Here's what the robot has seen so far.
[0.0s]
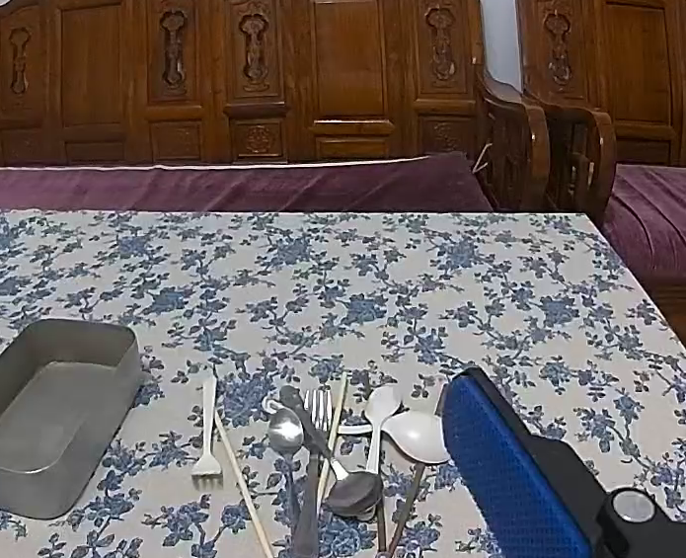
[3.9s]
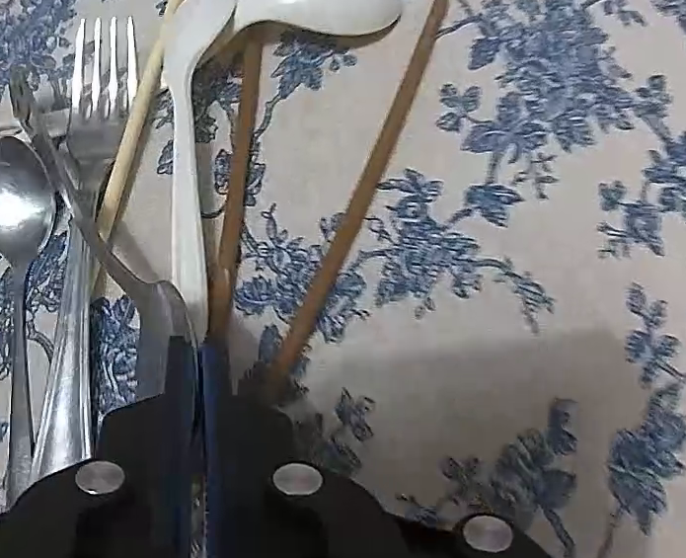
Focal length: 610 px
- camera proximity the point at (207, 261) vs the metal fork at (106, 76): point at (207, 261)
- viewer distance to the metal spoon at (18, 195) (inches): 7
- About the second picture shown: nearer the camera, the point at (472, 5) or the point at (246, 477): point at (246, 477)
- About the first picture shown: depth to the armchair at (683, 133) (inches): 57
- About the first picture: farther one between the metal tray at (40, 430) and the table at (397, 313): table
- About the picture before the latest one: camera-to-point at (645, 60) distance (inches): 56
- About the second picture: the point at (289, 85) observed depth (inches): 8
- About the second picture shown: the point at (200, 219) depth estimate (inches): 7
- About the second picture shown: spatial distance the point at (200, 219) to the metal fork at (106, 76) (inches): 3
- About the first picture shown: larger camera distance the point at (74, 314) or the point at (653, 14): point at (653, 14)
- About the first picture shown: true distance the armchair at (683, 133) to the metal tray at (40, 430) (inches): 65
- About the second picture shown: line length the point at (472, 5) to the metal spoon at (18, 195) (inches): 7
